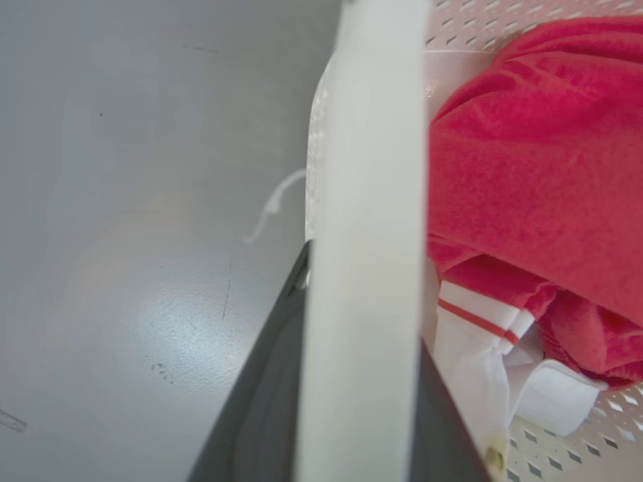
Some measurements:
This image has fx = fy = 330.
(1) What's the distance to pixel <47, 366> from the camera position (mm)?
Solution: Around 182 millimetres.
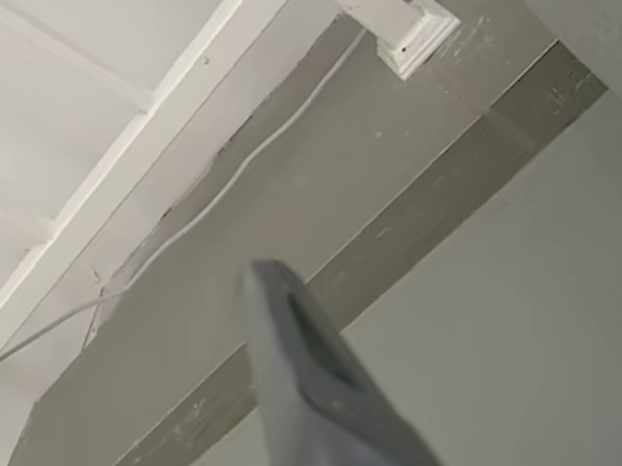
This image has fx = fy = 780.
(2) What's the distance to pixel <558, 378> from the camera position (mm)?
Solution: Around 640 millimetres.
